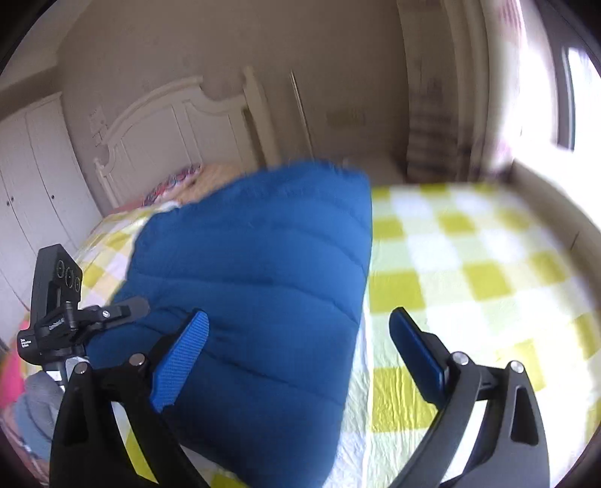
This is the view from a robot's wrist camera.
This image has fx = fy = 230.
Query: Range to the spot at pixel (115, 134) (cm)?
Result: 104.8 cm, roughly.
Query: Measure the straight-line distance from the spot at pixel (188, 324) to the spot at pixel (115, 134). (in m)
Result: 1.712 m
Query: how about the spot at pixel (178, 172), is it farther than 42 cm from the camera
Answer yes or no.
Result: yes
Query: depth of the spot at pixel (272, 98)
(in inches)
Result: Somewhere near 35.7 in.
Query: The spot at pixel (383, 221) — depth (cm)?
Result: Its depth is about 33.5 cm.
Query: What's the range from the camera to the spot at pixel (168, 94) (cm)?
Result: The spot at pixel (168, 94) sits about 89.7 cm away.
